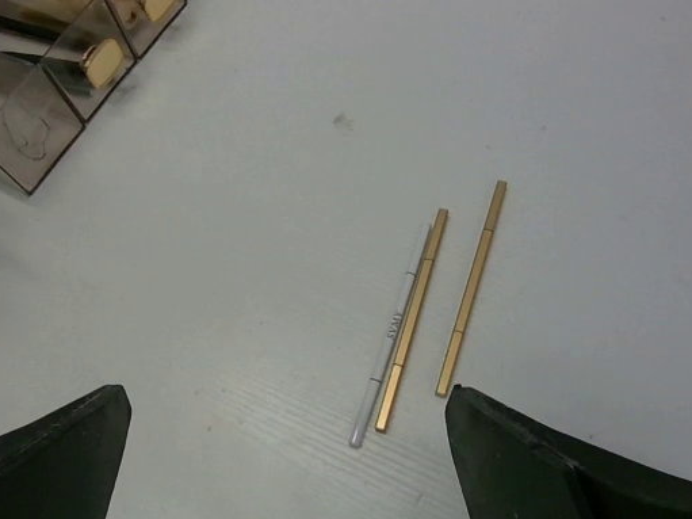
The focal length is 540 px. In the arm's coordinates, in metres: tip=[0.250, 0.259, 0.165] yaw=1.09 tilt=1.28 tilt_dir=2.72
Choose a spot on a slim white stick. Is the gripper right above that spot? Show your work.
Slim white stick: at (386, 351)
Where the gripper would land: (342, 479)
Offset right in the picture ≈ 0.029 m
Offset up in the picture ≈ 0.072 m
Picture right, in the arm's axes = (cos(yaw), sin(yaw)) = (cos(1.09), sin(1.09)) = (0.462, 0.887)
Picture up, in the arm's axes = (-sin(yaw), cos(yaw)) = (-0.887, 0.462)
Move = offset right × picture right + offset up × picture up = 0.029 × (0.462, 0.887) + 0.072 × (-0.887, 0.462) = (-0.050, 0.059) m
New position = tip + move = (0.250, 0.259) + (-0.050, 0.059) = (0.200, 0.318) m
Distance to move = √((-0.050)² + 0.059²) = 0.077 m
Lined up (within 0.02 m)? 0.077 ≥ 0.02, so no
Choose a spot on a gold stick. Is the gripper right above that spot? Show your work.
Gold stick: at (476, 270)
Where the gripper would land: (342, 479)
Offset right in the picture ≈ 0.087 m
Offset up in the picture ≈ 0.121 m
Picture right, in the arm's axes = (cos(yaw), sin(yaw)) = (cos(1.09), sin(1.09)) = (0.462, 0.887)
Picture up, in the arm's axes = (-sin(yaw), cos(yaw)) = (-0.887, 0.462)
Move = offset right × picture right + offset up × picture up = 0.087 × (0.462, 0.887) + 0.121 × (-0.887, 0.462) = (-0.067, 0.133) m
New position = tip + move = (0.250, 0.259) + (-0.067, 0.133) = (0.183, 0.392) m
Distance to move = √((-0.067)² + 0.133²) = 0.149 m
Lined up (within 0.02 m)? 0.149 ≥ 0.02, so no
